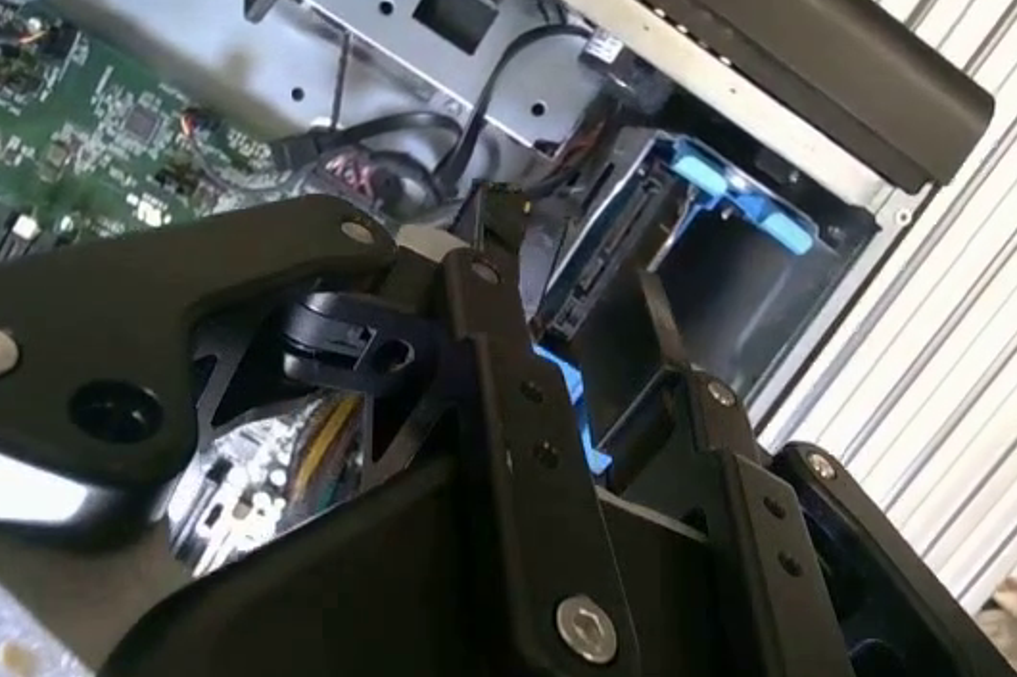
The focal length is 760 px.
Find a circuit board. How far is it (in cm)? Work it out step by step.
Pixel: (62, 133)
Edge pixels: (11, 214), (107, 45)
Size in pixels = √((107 - 11)² + (214 - 45)²) = 194 px
Actual size ≈ 8.6 cm
Distance = focal length × actual size / size in pixels = 760 × 8.6 / 194 = 33.7 cm
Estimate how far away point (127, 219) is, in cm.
33.8
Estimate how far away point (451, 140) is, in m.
0.34
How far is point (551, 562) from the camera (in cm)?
6.9
